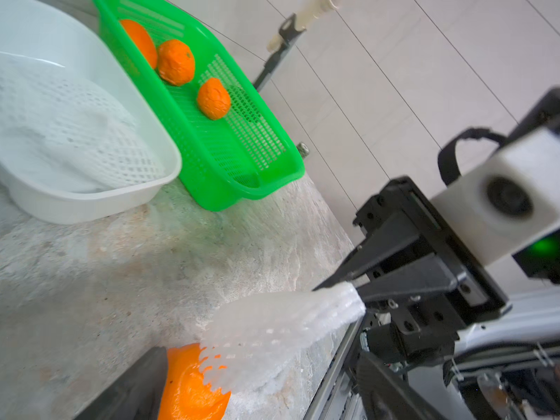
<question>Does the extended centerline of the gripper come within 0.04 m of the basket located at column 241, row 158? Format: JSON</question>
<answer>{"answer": false}</answer>
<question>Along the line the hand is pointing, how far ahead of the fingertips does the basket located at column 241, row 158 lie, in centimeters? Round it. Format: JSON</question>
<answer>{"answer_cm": 44}</answer>
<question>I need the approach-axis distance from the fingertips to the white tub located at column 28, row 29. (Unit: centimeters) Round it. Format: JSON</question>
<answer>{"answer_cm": 28}</answer>
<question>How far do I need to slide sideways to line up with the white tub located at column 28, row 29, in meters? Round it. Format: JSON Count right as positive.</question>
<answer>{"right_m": -0.28}</answer>
